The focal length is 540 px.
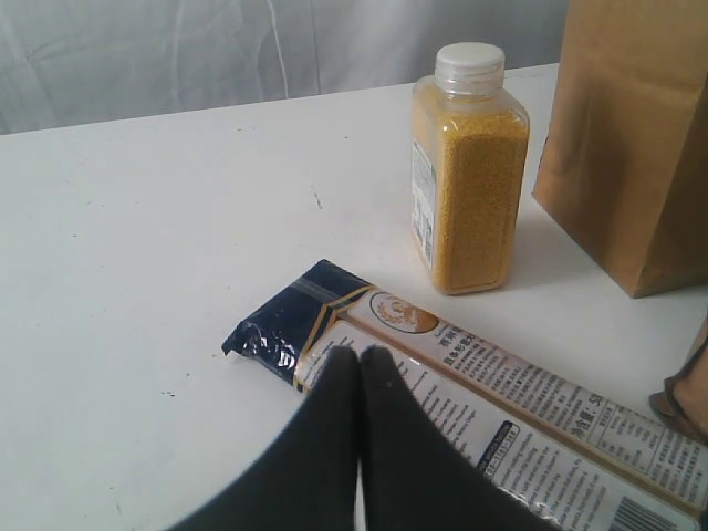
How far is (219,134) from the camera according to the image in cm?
62.1

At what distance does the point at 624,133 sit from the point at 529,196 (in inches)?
5.90

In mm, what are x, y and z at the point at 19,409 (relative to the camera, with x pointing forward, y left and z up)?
(323, 195, -99)

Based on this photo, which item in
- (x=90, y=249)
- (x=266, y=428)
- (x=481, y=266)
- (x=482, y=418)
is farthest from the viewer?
(x=90, y=249)

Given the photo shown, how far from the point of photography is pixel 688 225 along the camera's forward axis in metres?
0.33

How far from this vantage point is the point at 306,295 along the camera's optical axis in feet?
1.12

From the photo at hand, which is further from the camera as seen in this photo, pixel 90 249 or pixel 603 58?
pixel 90 249

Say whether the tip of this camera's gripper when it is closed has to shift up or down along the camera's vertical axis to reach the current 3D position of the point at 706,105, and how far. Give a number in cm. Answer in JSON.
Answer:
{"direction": "up", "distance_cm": 9.9}

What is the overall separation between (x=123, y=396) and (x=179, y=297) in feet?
0.28

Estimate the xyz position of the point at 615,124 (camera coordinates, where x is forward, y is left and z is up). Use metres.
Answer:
(0.338, -0.162, 0.071)

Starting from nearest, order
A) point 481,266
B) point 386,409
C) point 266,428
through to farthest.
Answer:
point 386,409
point 266,428
point 481,266

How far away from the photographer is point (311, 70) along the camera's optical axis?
751mm

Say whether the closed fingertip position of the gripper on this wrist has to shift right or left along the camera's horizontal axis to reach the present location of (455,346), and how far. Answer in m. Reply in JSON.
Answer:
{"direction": "right", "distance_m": 0.056}

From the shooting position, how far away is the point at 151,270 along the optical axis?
0.42m

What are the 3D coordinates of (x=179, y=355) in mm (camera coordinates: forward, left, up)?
(348, 110, -73)

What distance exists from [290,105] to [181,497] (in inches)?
19.72

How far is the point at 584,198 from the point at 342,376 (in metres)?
0.34

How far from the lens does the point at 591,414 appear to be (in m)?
0.26

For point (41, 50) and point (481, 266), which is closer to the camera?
point (481, 266)

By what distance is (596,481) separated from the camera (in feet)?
0.77

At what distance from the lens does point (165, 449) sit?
11.67 inches

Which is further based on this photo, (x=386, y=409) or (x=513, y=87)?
(x=513, y=87)

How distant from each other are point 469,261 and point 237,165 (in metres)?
0.29

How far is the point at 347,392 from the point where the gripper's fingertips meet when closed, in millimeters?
26

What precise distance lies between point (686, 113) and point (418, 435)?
0.27 m

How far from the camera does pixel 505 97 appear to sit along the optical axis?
0.32m

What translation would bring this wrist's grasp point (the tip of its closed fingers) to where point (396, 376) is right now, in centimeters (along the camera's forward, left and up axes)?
(-2.0, -0.6, 0.7)
